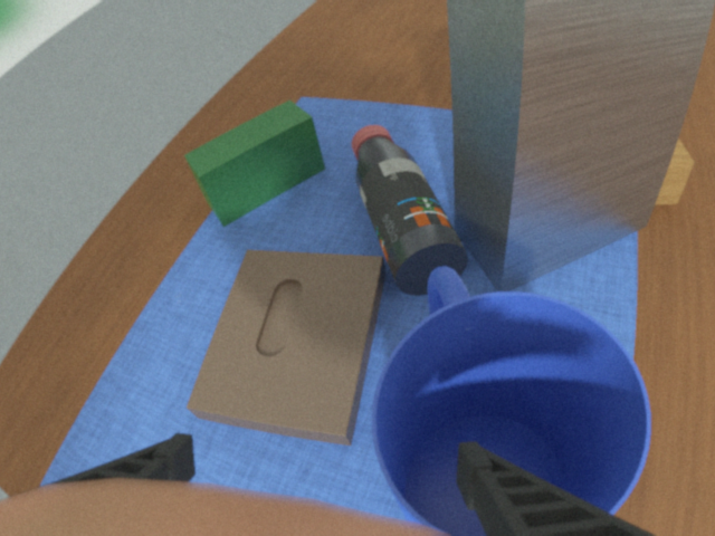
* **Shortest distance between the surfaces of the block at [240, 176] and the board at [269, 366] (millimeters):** 50 millimetres
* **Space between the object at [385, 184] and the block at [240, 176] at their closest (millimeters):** 24 millimetres
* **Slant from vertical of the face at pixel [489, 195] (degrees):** 0°
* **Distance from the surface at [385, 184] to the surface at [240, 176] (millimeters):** 110 millimetres
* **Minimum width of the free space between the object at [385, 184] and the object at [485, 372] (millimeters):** 40 millimetres
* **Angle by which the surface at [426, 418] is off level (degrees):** 89°
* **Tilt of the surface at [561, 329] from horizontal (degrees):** 89°
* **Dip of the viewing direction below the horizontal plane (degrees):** 50°
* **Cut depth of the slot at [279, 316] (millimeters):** 4 millimetres
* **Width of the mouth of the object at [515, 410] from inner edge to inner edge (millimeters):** 79 millimetres
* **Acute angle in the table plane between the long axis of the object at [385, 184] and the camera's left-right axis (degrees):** 76°
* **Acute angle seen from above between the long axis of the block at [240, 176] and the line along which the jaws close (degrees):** 35°
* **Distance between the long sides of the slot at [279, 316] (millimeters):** 18 millimetres
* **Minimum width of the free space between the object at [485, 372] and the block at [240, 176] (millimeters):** 177 millimetres
